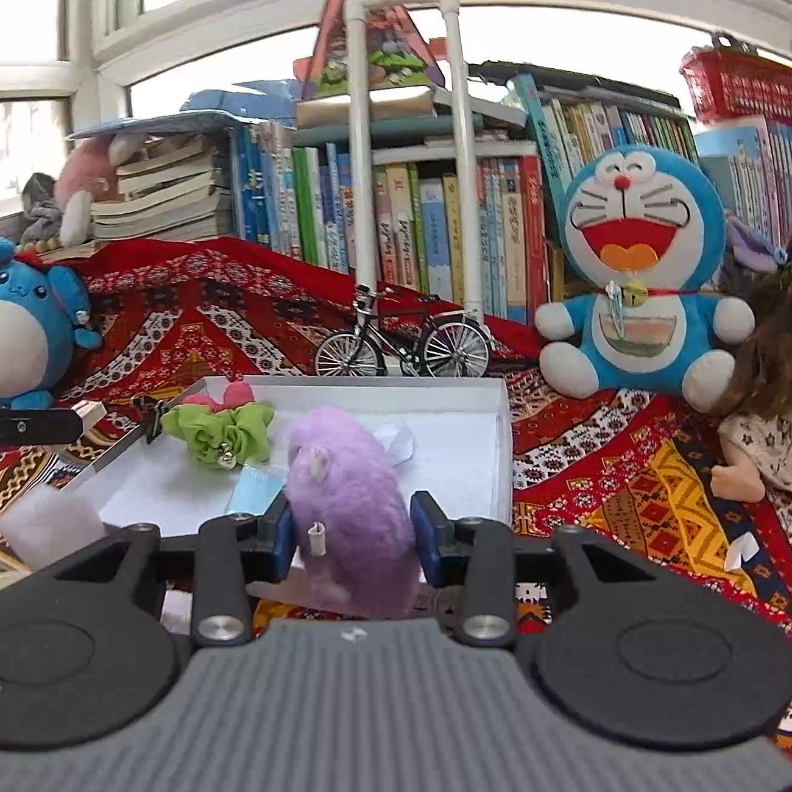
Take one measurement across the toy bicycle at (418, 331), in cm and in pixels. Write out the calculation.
Actual span ≈ 15.0 cm
Edges: (335, 331), (487, 331)
Apparent span = 487 − 335 = 152 px
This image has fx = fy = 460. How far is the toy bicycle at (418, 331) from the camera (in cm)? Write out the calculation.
Depth = focal length × actual span ÷ apparent span = 460 × 15.0 ÷ 152 = 45.4 cm
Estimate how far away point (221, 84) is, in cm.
63.2
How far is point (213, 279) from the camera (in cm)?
48.4
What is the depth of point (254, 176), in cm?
46.5
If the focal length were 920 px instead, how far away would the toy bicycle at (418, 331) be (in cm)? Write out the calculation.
Depth = focal length × actual span ÷ apparent span = 920 × 15.0 ÷ 152 = 90.8 cm
